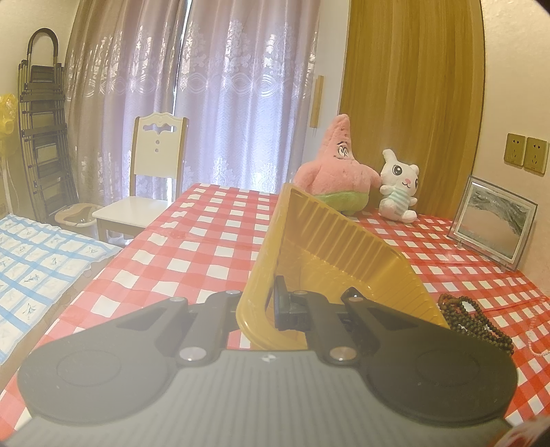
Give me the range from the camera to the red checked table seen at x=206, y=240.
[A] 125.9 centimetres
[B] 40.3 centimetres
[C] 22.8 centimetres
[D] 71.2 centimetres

[B]

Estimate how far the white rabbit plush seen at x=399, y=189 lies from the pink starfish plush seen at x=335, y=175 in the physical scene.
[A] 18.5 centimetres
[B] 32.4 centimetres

[A]

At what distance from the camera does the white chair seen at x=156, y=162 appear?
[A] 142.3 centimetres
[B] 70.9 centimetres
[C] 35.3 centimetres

[A]

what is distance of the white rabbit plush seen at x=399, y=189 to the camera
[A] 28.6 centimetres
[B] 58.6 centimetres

[B]

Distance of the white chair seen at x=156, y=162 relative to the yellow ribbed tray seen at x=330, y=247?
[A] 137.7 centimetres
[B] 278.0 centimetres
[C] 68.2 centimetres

[A]

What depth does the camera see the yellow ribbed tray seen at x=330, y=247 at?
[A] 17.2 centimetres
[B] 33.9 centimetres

[B]

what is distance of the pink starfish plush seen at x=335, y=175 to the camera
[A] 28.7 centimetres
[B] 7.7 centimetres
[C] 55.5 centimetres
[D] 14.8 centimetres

[C]

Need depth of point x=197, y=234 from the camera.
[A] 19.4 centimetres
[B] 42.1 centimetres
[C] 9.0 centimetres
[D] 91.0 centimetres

[B]

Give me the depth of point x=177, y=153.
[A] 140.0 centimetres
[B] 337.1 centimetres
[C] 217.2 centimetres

[A]

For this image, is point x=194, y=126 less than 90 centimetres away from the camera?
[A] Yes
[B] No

[B]

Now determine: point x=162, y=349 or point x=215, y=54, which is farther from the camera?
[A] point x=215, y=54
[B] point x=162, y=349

[A]

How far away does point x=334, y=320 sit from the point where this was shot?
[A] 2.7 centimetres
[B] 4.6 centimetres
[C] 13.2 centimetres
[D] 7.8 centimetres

[D]

